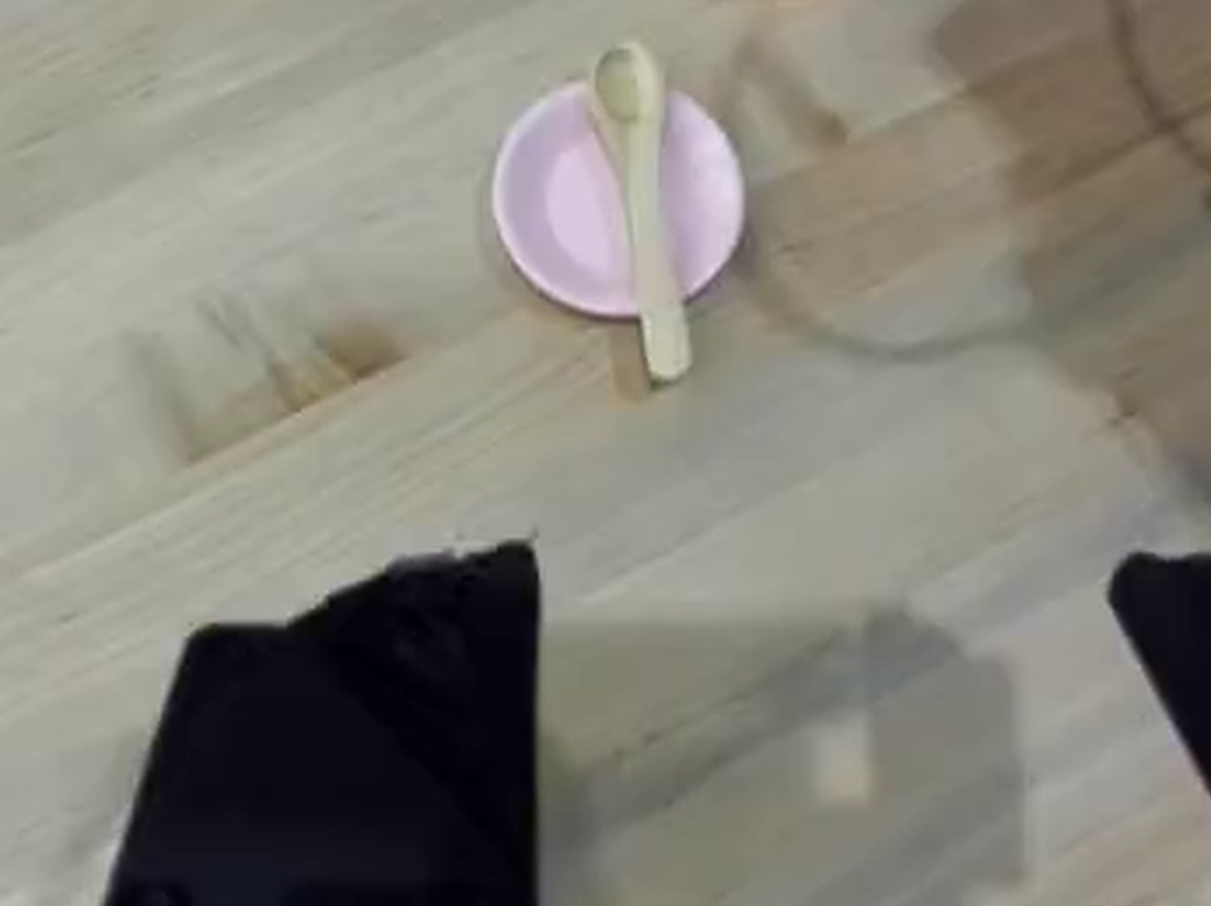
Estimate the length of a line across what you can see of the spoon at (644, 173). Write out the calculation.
True size ≈ 10.8 cm
Endpoints: (618, 45), (684, 371)
Apparent size = √((684 - 618)² + (371 - 45)²) = 333 px
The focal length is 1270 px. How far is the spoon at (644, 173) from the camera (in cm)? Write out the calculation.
Distance from the camera = focal length · true size / apparent size = 1270 · 10.8 / 333 = 41.2 cm
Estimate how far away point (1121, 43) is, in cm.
42.8
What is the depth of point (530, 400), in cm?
40.0
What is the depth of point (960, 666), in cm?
39.0
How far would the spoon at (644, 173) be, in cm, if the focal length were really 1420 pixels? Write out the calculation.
Distance from the camera = focal length · true size / apparent size = 1420 · 10.8 / 333 = 46.1 cm
